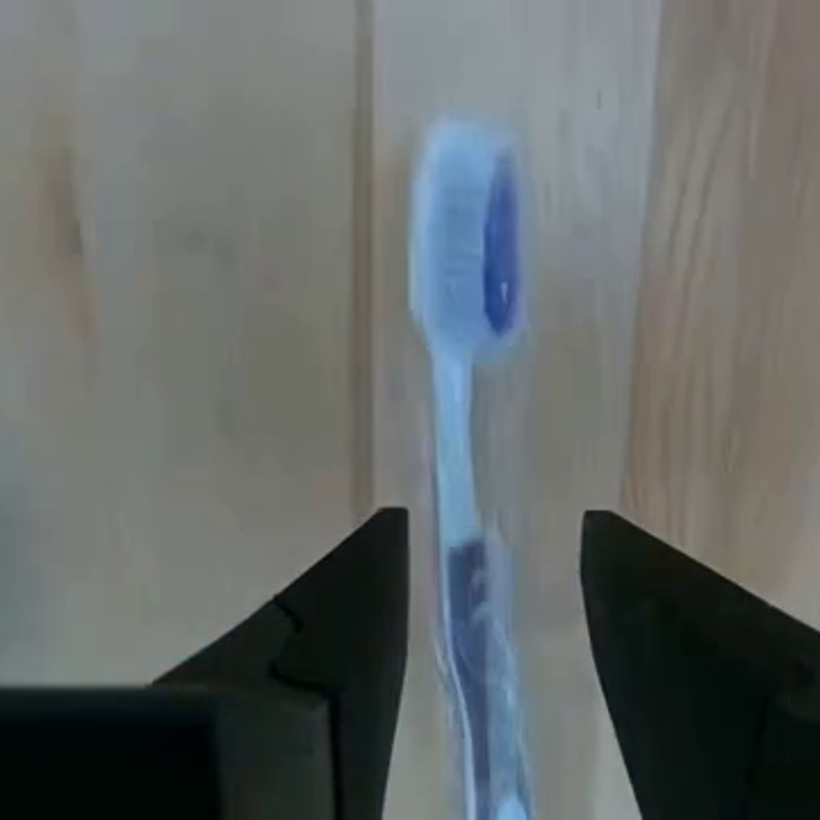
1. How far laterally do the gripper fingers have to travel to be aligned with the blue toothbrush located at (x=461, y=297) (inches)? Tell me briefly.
I'd say 0.2 in to the left.
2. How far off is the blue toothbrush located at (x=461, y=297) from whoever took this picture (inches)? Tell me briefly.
Around 4.7 in.
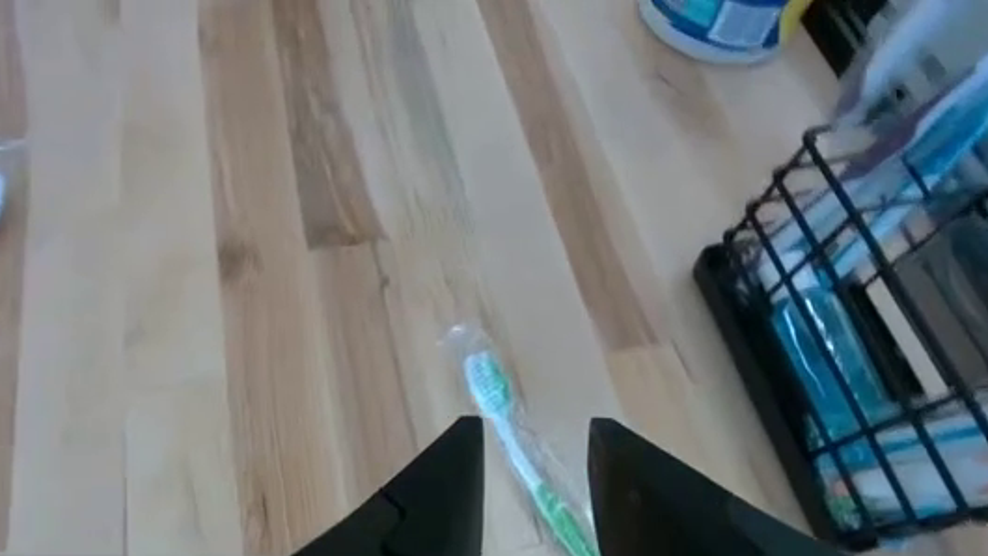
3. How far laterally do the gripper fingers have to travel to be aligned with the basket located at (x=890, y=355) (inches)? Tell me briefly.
I'd say 7.2 in to the right.
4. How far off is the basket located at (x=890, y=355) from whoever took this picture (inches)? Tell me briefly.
Around 11.1 in.
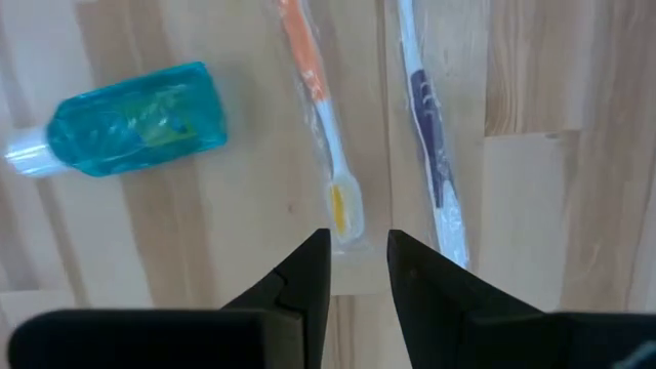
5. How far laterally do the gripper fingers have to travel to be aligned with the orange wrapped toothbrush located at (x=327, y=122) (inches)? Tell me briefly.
I'd say 0.4 in to the left.
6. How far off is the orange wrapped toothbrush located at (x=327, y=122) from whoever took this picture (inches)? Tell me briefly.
Around 6.0 in.
